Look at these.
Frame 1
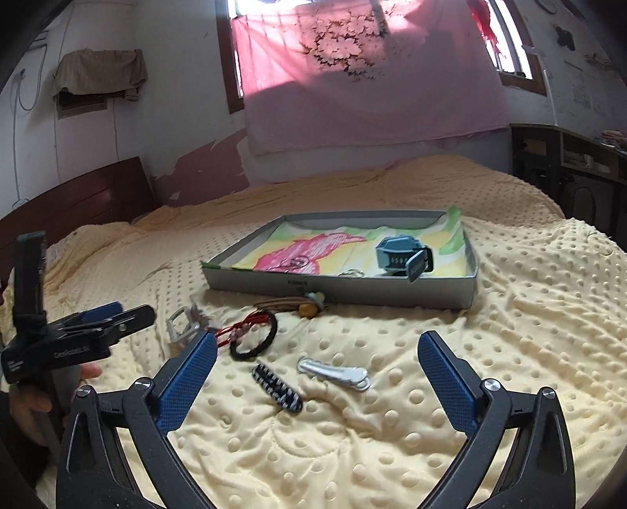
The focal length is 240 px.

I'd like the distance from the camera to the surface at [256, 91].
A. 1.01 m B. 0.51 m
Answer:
A
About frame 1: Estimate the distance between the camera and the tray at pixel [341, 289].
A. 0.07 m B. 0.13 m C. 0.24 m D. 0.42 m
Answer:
C
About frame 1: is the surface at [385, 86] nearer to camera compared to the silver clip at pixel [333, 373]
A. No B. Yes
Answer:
A
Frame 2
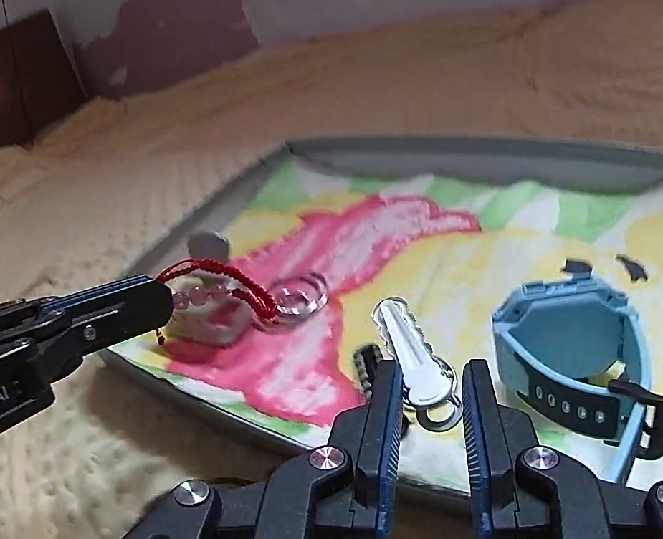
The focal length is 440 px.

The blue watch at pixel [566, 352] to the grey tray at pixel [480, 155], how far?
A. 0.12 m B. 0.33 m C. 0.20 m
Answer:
C
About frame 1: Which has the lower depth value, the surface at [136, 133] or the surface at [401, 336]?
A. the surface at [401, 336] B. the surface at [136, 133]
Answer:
A
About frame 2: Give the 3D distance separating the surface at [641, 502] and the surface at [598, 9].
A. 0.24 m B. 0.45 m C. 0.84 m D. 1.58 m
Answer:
C
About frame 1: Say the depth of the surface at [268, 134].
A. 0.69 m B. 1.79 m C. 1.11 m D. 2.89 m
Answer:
C
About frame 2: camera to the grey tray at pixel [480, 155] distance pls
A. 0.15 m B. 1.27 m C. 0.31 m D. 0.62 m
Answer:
C
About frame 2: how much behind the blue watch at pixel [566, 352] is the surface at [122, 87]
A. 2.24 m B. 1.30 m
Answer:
B
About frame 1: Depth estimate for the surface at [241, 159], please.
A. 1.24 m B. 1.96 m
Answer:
A
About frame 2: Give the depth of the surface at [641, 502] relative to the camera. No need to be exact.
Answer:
0.06 m.
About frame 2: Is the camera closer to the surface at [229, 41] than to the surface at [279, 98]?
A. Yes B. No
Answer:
B
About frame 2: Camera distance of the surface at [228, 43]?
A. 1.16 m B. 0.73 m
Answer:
A
